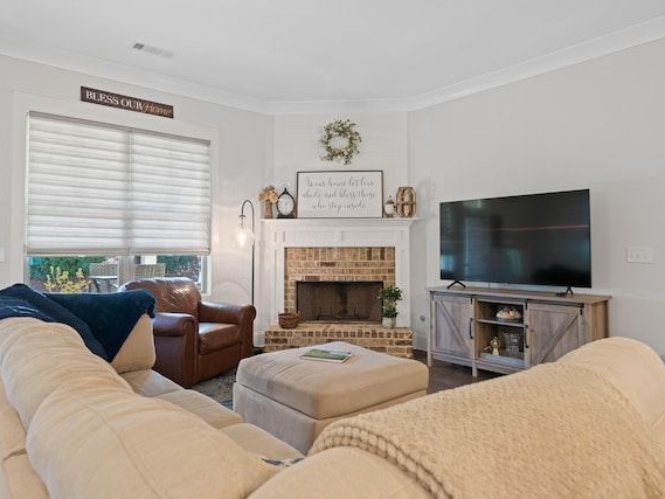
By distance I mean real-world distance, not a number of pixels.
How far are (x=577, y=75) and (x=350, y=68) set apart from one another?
205 centimetres

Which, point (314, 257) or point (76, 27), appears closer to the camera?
point (76, 27)

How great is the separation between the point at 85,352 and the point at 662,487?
1.17 m

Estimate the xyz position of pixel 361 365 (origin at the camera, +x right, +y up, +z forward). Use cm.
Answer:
(16, -64, 239)

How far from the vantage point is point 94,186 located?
406 centimetres

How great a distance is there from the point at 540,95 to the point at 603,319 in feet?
6.90

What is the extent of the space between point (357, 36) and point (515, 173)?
1991mm

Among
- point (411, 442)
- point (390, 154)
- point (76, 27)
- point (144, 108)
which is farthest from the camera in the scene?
point (390, 154)

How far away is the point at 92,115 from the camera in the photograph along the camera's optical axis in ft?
13.2

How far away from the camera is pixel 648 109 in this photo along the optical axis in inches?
134

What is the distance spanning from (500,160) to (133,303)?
3612 mm

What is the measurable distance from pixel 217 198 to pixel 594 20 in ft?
12.5

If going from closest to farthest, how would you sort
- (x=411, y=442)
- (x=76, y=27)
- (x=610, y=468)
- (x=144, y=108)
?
(x=411, y=442), (x=610, y=468), (x=76, y=27), (x=144, y=108)

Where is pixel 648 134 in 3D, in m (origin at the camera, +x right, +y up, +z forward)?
(2.48, 0.90, 3.40)

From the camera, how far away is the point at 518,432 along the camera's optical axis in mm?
567

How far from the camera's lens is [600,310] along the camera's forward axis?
136 inches

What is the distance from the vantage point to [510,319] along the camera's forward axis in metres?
3.80

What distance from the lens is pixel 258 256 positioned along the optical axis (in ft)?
16.7

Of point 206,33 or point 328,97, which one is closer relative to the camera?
point 206,33

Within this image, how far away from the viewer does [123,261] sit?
4.28 m

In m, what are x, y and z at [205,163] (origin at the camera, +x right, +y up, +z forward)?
(-1.42, 0.96, 4.79)

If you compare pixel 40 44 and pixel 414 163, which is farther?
pixel 414 163

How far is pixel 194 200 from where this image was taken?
4.72 metres
